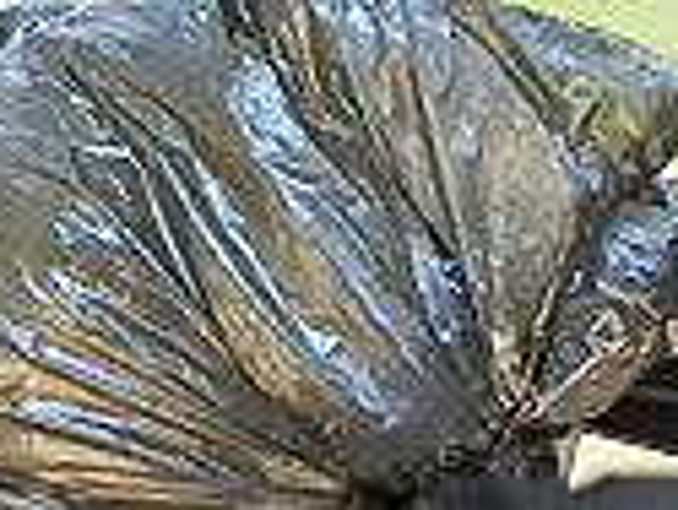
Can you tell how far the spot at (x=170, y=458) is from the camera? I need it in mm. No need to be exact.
119 millimeters.
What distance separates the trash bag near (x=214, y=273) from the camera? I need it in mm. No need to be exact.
123 millimeters.
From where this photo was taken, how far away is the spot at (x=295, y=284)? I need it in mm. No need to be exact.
121 millimeters.
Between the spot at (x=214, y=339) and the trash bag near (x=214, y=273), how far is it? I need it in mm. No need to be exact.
16 millimeters.
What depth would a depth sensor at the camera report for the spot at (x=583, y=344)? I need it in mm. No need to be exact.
122 millimeters.
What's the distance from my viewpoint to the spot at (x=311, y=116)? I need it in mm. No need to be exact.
130 millimeters.
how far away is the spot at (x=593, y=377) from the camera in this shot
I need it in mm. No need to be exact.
123 millimeters.
